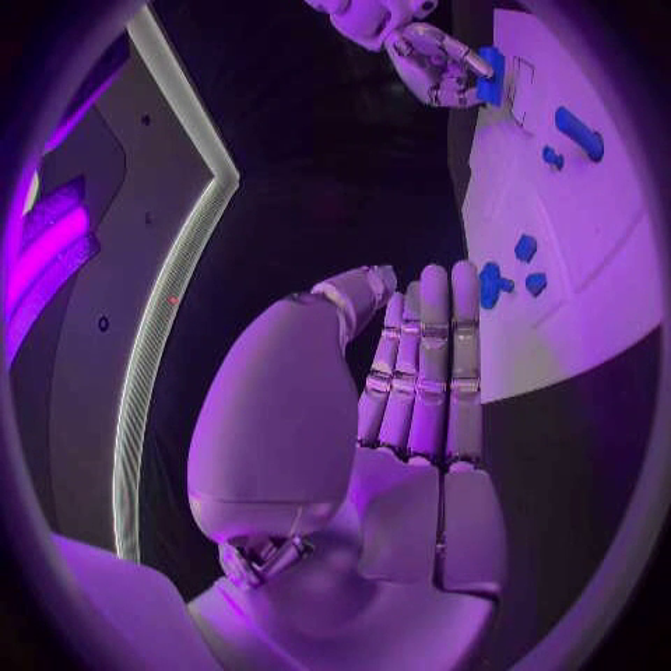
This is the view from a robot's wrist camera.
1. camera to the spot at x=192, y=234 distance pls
About 129.1 cm.
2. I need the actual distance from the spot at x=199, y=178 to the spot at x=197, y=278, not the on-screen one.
About 77.4 cm.
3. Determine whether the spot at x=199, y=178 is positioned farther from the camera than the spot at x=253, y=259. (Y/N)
Y.
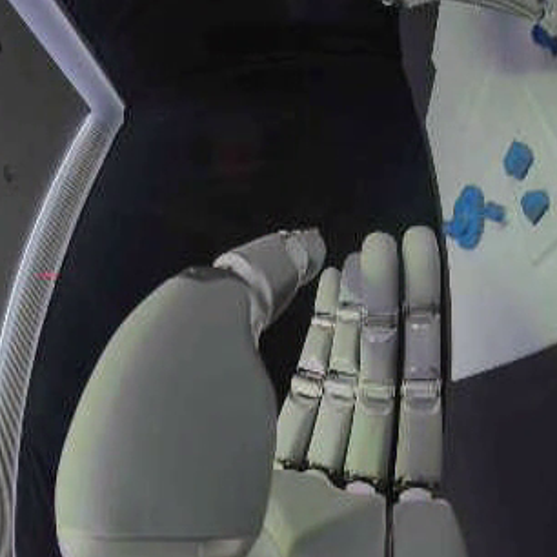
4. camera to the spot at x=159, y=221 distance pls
About 99.4 cm.
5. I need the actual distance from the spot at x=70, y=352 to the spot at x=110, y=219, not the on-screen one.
About 61.6 cm.
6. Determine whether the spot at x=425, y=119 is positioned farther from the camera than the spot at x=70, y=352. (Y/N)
N.
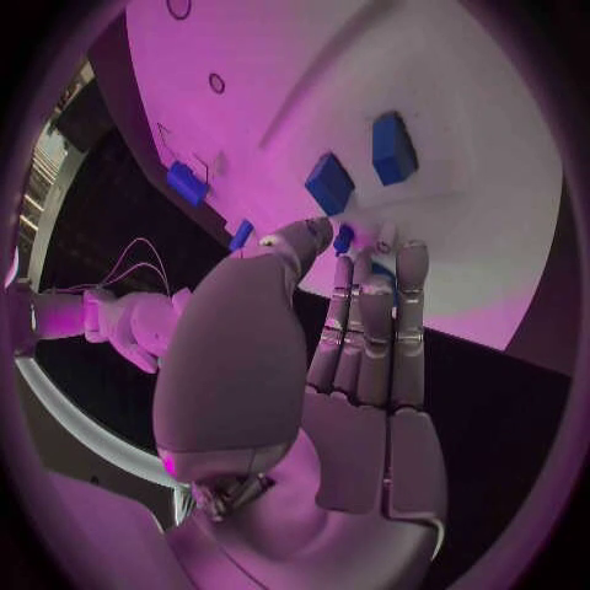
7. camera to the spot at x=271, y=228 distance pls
About 18.8 cm.
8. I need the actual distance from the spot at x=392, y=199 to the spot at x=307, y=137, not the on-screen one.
About 5.0 cm.
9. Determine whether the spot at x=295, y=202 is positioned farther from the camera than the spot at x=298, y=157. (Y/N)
Y.
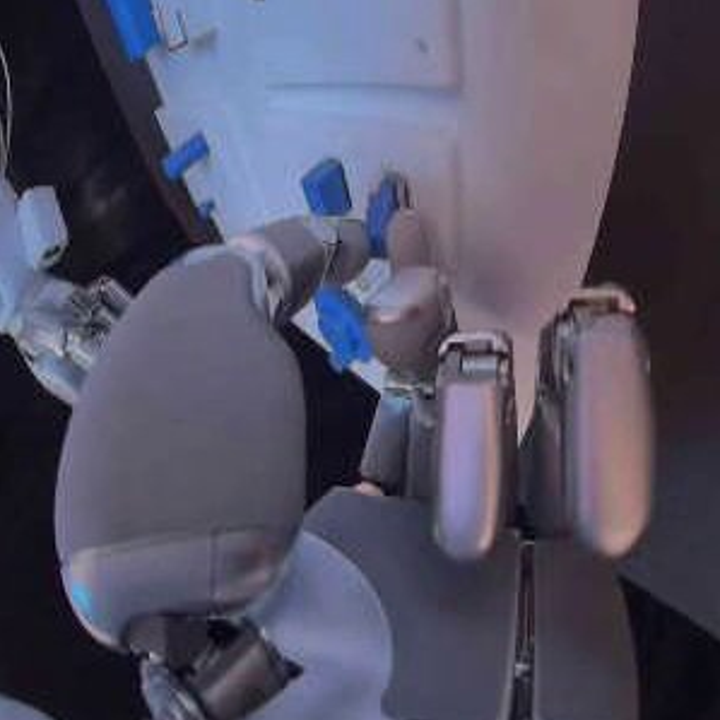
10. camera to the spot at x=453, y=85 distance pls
About 8.1 cm.
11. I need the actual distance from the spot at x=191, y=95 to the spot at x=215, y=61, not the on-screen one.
About 6.3 cm.
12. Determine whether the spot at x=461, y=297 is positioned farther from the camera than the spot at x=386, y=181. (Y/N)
Y.
